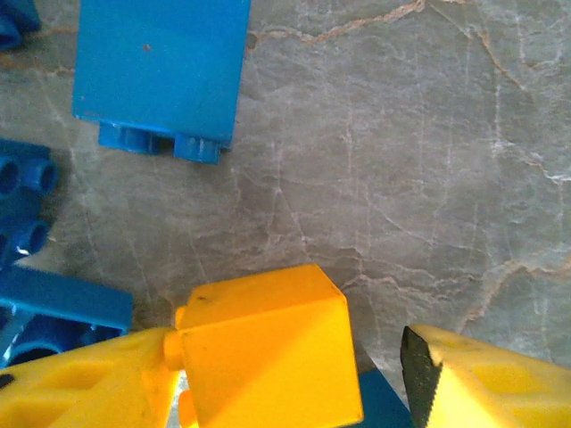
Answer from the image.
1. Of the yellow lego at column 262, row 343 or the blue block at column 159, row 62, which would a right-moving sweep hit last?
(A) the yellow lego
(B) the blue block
(A)
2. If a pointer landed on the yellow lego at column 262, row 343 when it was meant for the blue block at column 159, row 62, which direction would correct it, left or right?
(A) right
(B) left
(B)
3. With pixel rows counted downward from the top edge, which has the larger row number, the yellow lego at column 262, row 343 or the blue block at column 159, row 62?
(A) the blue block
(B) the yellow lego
(B)
